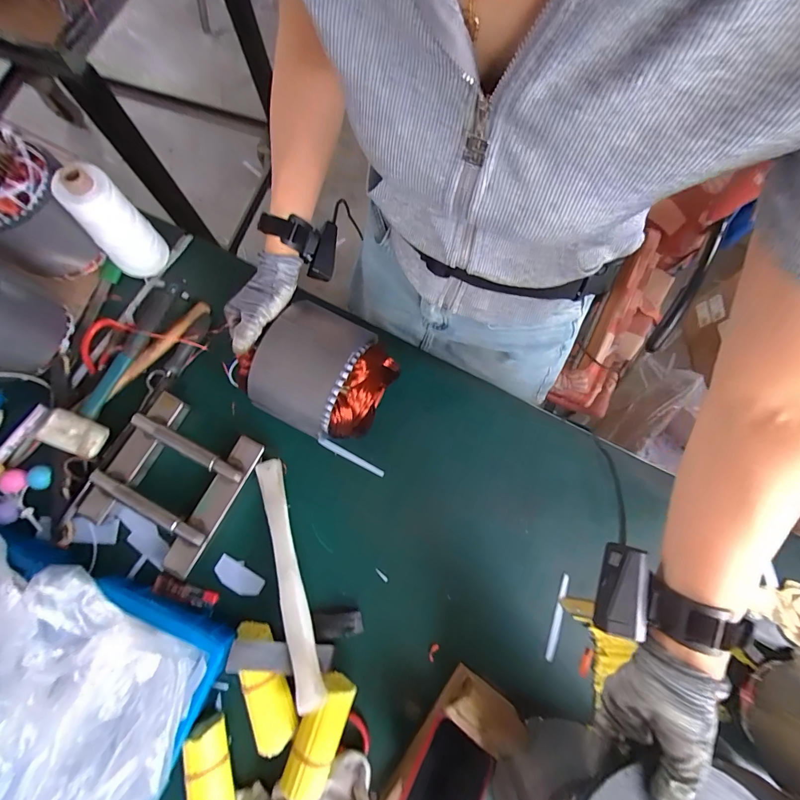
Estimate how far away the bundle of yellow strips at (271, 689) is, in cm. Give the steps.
Edge pixels: (245, 621), (279, 754)
Physical size: about 17.0 cm
Size in the image = sqrt((279 - 245)^2 + (754 - 621)^2) = 137 px
Focal length: about 390 px
Distance = focal length * physical size / size in the image = 390 * 17.0 / 137 = 48.4 cm
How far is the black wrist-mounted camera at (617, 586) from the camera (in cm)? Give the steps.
Edge pixels: (633, 547), (617, 636)
Physical size: about 7.5 cm
Size in the image = sqrt((633 - 617)^2 + (636 - 547)^2) = 90 px
Distance = focal length * physical size / size in the image = 390 * 7.5 / 90 = 32.5 cm
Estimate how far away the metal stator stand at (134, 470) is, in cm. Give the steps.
Edge pixels: (246, 435), (164, 571)
Physical size: about 21.4 cm
Size in the image = sqrt((246 - 164)^2 + (571 - 435)^2) = 159 px
Distance = focal length * physical size / size in the image = 390 * 21.4 / 159 = 52.5 cm
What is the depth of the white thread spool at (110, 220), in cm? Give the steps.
Edge pixels: (63, 166), (161, 274)
Physical size: about 21.6 cm
Size in the image = sqrt((161 - 63)^2 + (274 - 166)^2) = 146 px
Distance = focal length * physical size / size in the image = 390 * 21.6 / 146 = 57.7 cm
